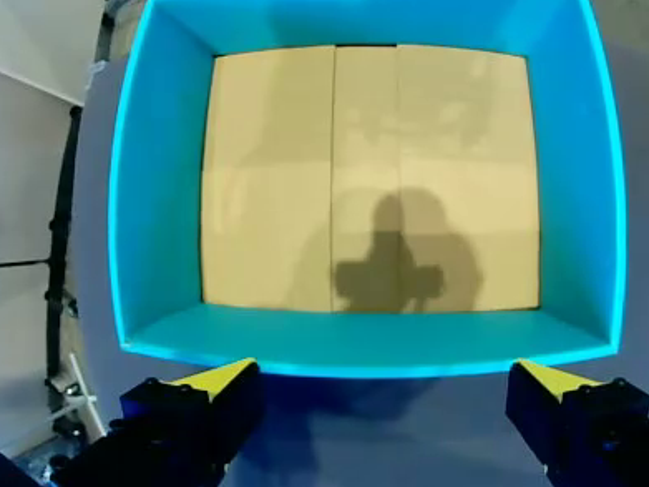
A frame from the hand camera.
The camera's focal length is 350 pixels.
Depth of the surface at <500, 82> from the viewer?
Roughly 30.6 centimetres

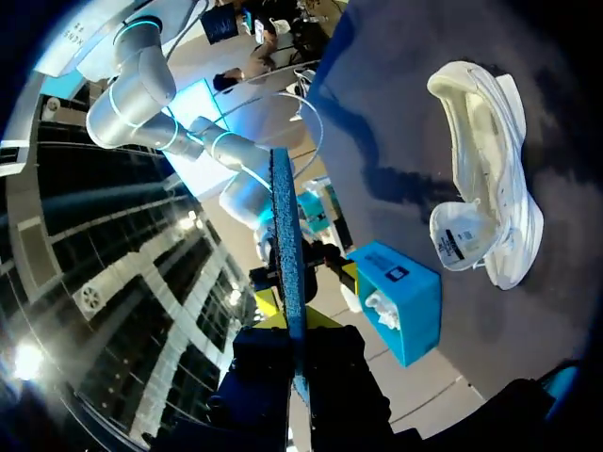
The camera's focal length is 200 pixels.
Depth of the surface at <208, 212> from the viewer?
Roughly 218.4 centimetres

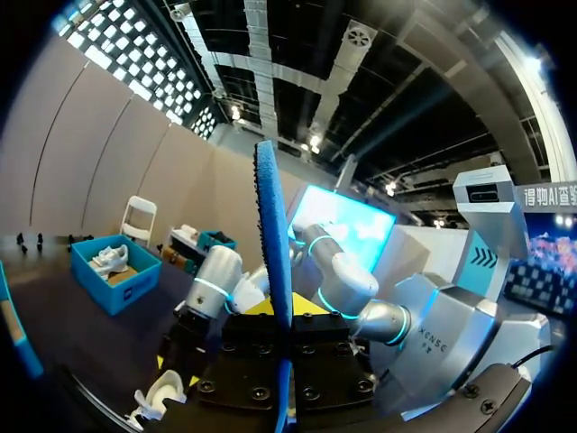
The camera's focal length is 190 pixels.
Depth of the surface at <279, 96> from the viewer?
Roughly 519.2 centimetres

